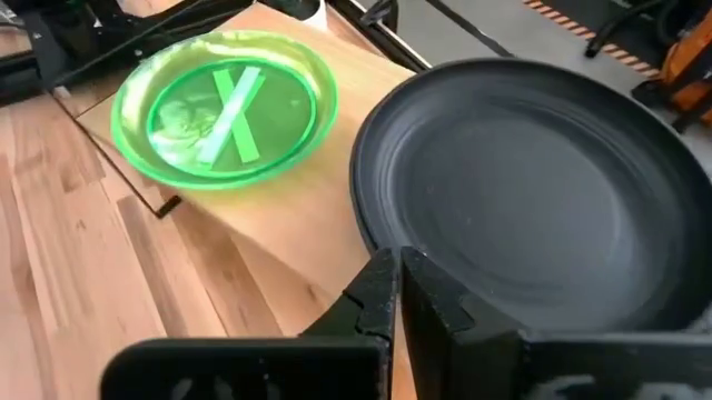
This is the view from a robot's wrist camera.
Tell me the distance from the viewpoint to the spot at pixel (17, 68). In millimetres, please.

~466 mm

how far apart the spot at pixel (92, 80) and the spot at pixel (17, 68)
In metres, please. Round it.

~0.09 m

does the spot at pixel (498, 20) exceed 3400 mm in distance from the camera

no

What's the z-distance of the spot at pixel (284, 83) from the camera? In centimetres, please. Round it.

~29 cm

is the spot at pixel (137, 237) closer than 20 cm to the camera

no

